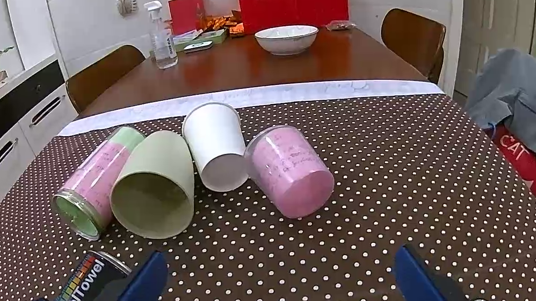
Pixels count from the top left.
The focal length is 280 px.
Of the pink cup seen at (x=282, y=163) and the white paper cup seen at (x=211, y=128), nearest the camera position is the pink cup.
The longest side of the pink cup seen at (x=282, y=163) is approximately three inches.
The white paper cup seen at (x=211, y=128) is roughly two inches across.
